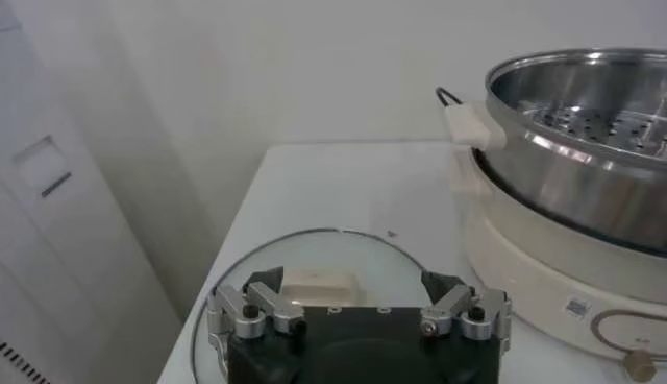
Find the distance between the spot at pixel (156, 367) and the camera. ~79.6 centimeters
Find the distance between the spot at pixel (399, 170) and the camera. ~62.3 centimeters
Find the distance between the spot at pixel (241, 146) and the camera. ~73.8 centimeters
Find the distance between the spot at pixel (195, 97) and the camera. ~68.1 centimeters
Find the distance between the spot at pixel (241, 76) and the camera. ~65.2 centimeters
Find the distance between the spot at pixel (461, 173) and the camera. ~36.1 centimeters
